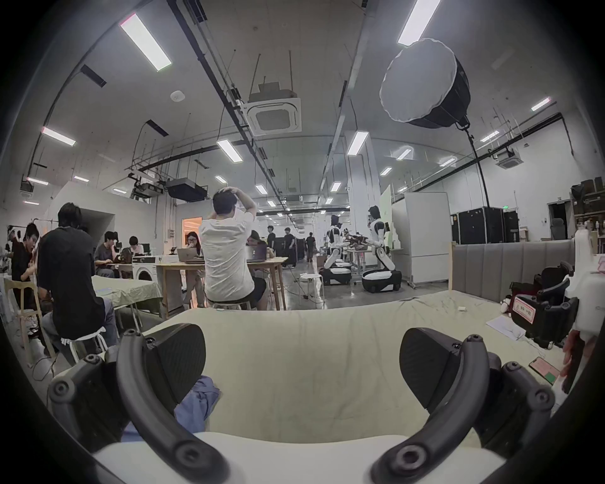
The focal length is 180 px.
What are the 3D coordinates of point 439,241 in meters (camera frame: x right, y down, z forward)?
(2.592, -0.022, 2.792)

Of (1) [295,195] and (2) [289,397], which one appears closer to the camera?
(2) [289,397]

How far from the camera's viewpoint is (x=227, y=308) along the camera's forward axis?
1.332 metres

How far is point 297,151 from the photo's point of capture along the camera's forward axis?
6810 millimetres

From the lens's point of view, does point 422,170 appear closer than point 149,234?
No

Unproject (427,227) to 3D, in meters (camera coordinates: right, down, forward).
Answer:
(2.324, -0.293, 2.846)

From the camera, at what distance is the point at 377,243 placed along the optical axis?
285.8cm

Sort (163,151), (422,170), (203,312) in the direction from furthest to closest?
(422,170), (163,151), (203,312)

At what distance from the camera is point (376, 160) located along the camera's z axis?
6.787 meters

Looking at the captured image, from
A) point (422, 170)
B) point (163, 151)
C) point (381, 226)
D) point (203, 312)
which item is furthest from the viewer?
point (422, 170)

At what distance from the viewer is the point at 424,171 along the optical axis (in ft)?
23.337

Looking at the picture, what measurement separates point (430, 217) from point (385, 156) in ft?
16.611

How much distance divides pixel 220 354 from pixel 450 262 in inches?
63.22

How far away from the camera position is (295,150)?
677.7cm

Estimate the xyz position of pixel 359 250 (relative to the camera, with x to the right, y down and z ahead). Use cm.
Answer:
(126.5, 16.6, 390.7)

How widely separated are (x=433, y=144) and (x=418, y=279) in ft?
21.996

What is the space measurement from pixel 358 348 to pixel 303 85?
17.793ft

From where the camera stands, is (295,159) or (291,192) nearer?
(295,159)

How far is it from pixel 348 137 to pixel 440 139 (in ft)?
13.586

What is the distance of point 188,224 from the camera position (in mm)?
6617

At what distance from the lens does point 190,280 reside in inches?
95.10

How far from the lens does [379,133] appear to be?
222.09 inches

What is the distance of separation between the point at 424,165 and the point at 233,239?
9.086m
